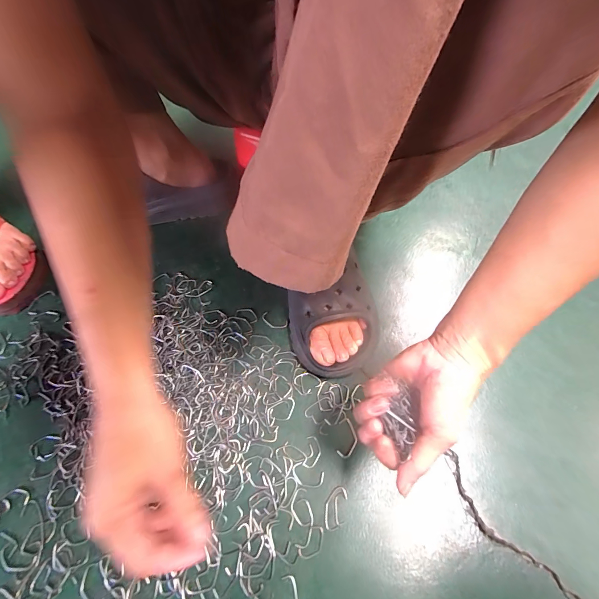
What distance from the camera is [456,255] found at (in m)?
0.479

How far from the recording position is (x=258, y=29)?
0.278 meters

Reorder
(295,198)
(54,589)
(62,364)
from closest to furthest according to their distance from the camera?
1. (295,198)
2. (54,589)
3. (62,364)

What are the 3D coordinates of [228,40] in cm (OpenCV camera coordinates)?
(-6.6, -24.1, 29.5)

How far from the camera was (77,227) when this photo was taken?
22.1cm

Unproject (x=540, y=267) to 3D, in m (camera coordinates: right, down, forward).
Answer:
(0.161, -0.021, 0.212)

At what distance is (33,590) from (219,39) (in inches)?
20.68

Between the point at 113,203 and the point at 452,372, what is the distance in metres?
0.287

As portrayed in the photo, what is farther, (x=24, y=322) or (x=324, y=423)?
(x=24, y=322)

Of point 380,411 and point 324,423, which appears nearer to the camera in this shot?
point 380,411

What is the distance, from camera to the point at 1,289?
0.403 meters

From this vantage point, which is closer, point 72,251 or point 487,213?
point 72,251

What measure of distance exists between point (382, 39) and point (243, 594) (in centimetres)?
38.7

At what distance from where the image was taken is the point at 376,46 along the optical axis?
91 millimetres

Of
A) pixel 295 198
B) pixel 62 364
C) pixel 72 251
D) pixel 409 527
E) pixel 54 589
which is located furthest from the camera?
pixel 409 527

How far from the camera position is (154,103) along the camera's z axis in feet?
1.333

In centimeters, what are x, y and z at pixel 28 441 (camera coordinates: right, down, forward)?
(-29.5, 15.4, 34.5)

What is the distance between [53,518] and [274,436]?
225 mm

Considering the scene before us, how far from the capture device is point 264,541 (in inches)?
11.63

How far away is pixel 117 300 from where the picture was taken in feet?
0.729

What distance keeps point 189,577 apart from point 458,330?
319 millimetres

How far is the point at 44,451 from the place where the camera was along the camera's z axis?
0.337 meters

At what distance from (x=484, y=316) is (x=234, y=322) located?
0.933ft
